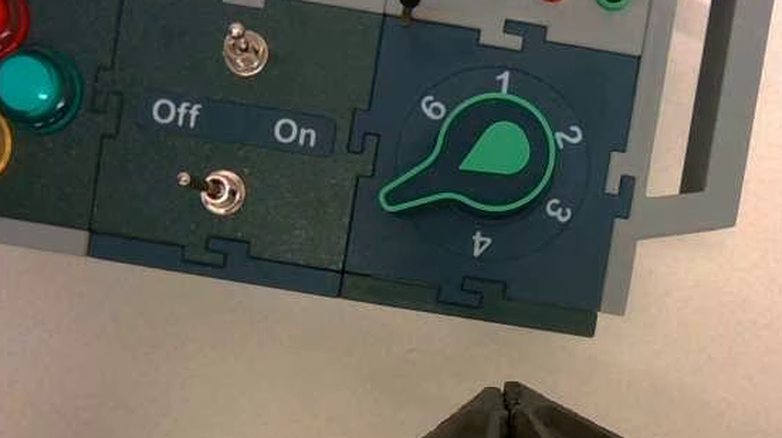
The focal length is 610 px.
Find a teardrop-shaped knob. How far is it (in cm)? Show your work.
Position in the image: (473, 160)
Opposite edges: (466, 206), (468, 99)
Apparent span = sqrt((468 - 466)**2 + (206 - 99)**2) = 107 px
True span ~ 3.7 cm
Depth = focal length * true span / apparent span = 610 * 3.7 / 107 = 21.1 cm
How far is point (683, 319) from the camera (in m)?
0.320
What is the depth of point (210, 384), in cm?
32.0
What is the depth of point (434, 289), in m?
0.232
